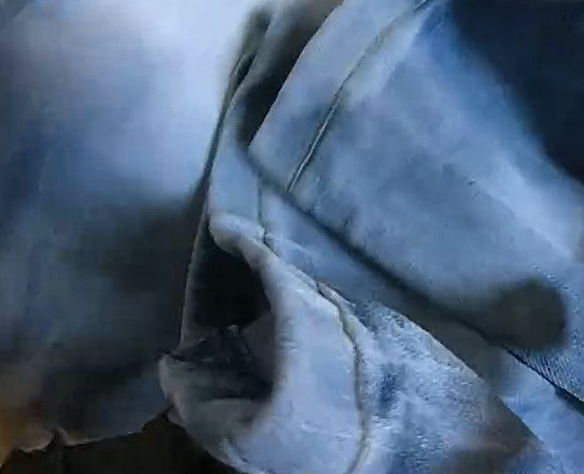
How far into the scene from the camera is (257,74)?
0.486 feet

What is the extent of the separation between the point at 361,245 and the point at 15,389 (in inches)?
3.78

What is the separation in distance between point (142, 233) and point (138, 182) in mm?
12

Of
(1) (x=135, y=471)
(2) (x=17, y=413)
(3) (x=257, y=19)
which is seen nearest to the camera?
(1) (x=135, y=471)

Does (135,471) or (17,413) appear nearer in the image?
(135,471)

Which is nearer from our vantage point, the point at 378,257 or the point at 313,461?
the point at 313,461

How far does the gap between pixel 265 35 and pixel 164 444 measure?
11.2 centimetres

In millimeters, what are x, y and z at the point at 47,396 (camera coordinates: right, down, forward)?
(-62, 39, 122)

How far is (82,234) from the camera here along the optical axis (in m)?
0.128

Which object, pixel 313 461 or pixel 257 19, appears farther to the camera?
pixel 257 19

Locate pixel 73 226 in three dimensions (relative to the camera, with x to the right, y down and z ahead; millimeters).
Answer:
(-54, -1, 127)

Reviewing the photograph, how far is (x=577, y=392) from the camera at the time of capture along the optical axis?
5.05 inches

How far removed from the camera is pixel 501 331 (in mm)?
133

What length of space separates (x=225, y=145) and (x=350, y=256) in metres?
0.042

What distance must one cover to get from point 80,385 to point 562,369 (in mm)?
122

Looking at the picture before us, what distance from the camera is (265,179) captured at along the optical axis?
14.0 cm

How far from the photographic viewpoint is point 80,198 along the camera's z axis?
0.420 feet

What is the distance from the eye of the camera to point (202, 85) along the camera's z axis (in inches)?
5.57

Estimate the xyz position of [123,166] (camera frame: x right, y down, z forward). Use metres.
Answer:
(-0.043, -0.016, 0.132)

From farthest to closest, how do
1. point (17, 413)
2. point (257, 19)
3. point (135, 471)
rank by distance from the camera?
1. point (257, 19)
2. point (17, 413)
3. point (135, 471)

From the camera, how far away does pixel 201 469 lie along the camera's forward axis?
79 millimetres

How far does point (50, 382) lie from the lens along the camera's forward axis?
0.403 feet

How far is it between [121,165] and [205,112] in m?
0.027
